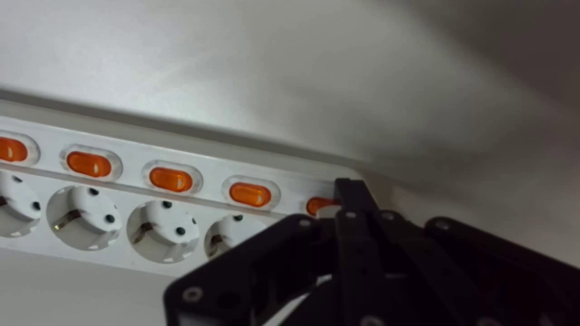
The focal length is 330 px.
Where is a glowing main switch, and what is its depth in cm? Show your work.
Position in the image: (89, 164)
Edge pixels: (66, 159), (111, 169)
Span in pixels = sqrt((111 - 66)^2 + (169 - 159)^2) = 46 px
Real span: about 2.3 cm
Depth = focal length * real span / span in pixels = 330 * 2.3 / 46 = 16.5 cm
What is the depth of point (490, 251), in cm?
10.6
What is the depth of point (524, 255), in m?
0.10
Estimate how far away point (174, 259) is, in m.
0.19
